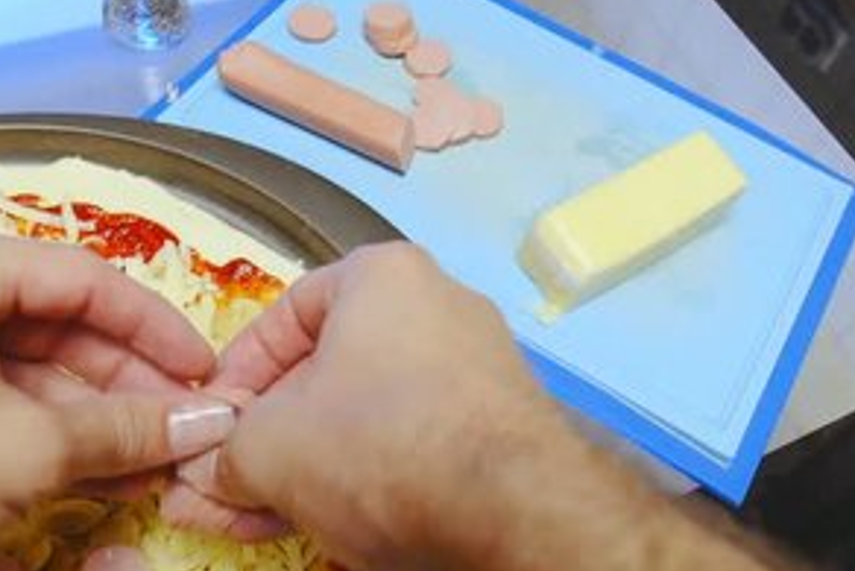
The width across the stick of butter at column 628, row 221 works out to 43 mm.
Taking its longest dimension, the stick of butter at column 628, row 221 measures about 107 mm.
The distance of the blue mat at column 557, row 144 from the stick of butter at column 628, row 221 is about 82 mm.
